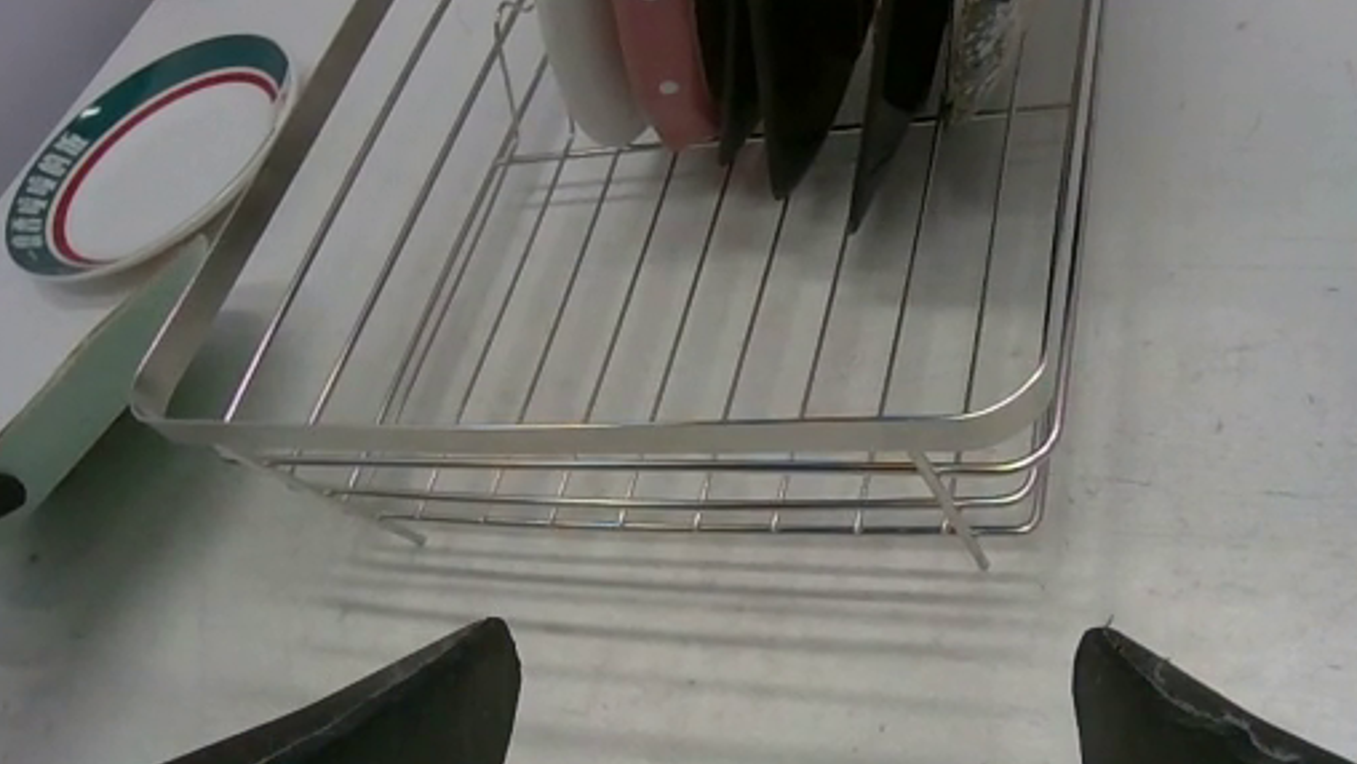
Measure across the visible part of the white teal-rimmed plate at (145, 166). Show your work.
Actual span ~ 19.5 cm
Edge pixels: (12, 253), (290, 67)
Span in pixels = sqrt((290 - 12)**2 + (253 - 67)**2) = 334 px
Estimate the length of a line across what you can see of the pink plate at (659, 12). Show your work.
Actual span ~ 2.6 cm
Edge pixels: (619, 17), (693, 9)
Span in pixels = sqrt((693 - 619)**2 + (17 - 9)**2) = 74 px
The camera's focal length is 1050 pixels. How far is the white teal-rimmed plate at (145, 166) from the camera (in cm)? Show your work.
Distance from the camera = focal length * actual span / span in pixels = 1050 * 19.5 / 334 = 61.3 cm
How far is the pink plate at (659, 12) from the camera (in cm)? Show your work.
Distance from the camera = focal length * actual span / span in pixels = 1050 * 2.6 / 74 = 36.9 cm
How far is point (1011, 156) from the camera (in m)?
0.442
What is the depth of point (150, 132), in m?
0.657
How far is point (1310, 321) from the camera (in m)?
0.362
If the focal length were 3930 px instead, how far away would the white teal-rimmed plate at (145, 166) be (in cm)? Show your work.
Distance from the camera = focal length * actual span / span in pixels = 3930 * 19.5 / 334 = 229.4 cm
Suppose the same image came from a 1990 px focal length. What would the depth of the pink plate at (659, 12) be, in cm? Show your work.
Distance from the camera = focal length * actual span / span in pixels = 1990 * 2.6 / 74 = 69.9 cm
